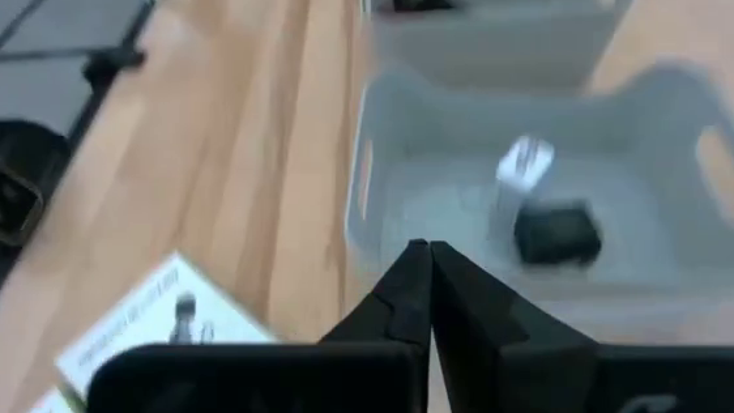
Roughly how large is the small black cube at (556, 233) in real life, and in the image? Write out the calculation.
Actual size: about 4.7 cm
Edges: (515, 233), (598, 233)
Size in pixels = 598 - 515 = 83 px
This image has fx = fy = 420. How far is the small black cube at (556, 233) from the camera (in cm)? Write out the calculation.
Distance from the camera = focal length * actual size / size in pixels = 420 * 4.7 / 83 = 23.8 cm
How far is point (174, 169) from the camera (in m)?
0.34
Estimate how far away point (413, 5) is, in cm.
38.0
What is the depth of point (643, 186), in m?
0.29
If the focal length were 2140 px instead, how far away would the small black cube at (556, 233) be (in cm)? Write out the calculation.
Distance from the camera = focal length * actual size / size in pixels = 2140 * 4.7 / 83 = 121.2 cm
